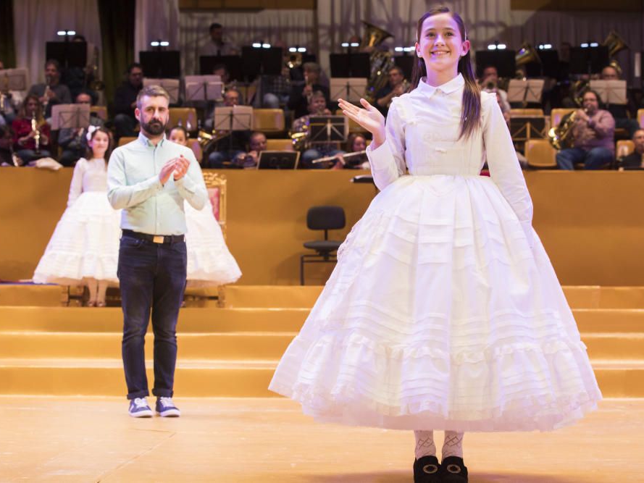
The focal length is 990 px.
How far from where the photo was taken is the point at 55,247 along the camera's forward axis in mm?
7450

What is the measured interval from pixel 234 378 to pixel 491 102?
3161mm

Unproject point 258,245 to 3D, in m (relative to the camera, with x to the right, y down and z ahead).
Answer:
(-0.58, 0.04, 9.13)

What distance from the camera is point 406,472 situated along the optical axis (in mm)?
3221

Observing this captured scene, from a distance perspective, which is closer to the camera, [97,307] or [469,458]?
[469,458]

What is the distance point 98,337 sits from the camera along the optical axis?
6415 millimetres

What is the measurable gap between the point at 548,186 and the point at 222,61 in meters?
5.84

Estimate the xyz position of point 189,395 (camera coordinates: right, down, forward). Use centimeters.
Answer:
(-78, 91, 583)

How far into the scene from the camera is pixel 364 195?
30.1 ft

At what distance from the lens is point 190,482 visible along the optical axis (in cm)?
297

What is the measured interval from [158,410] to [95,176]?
132 inches

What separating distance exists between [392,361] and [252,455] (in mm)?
980

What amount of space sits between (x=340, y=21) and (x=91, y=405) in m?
11.0

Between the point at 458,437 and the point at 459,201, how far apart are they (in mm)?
705

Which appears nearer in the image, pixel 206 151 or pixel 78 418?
pixel 78 418

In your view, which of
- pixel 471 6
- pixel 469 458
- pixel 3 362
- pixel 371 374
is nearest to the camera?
pixel 371 374

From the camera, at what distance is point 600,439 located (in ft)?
13.1

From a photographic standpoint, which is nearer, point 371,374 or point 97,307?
point 371,374

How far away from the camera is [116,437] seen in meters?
3.96

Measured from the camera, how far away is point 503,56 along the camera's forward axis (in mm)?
12970

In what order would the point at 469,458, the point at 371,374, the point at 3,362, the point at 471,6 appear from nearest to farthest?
1. the point at 371,374
2. the point at 469,458
3. the point at 3,362
4. the point at 471,6

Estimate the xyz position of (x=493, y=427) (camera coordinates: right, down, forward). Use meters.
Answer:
(0.48, 0.52, 2.73)

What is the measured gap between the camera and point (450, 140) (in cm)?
308
